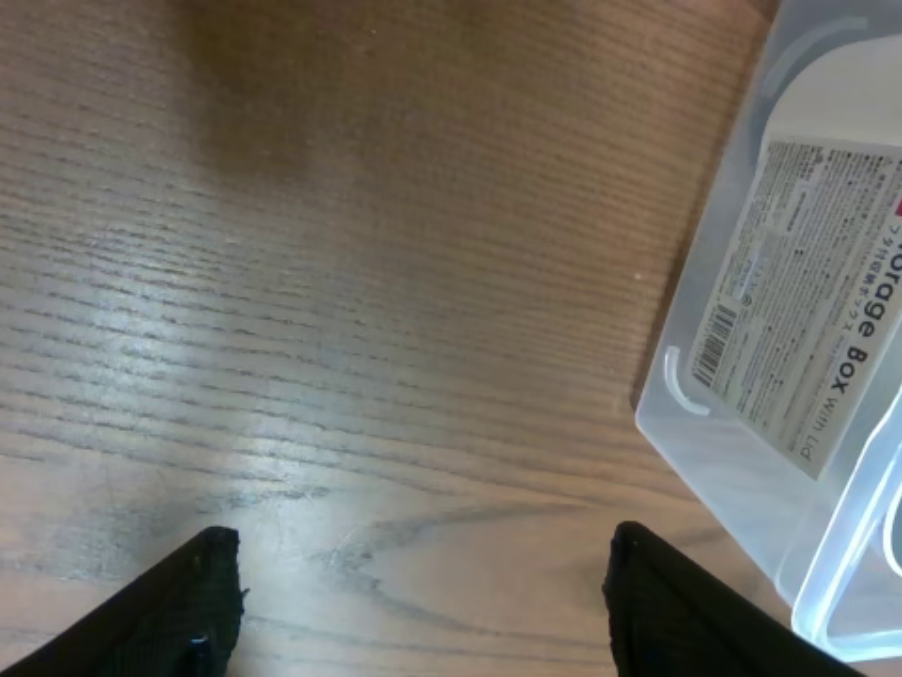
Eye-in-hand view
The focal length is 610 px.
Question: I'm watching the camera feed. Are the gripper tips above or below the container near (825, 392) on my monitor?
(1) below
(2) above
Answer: 1

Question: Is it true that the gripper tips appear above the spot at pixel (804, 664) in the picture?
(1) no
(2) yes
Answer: 2

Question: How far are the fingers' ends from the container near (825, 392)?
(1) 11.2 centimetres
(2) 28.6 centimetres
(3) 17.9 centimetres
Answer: 1

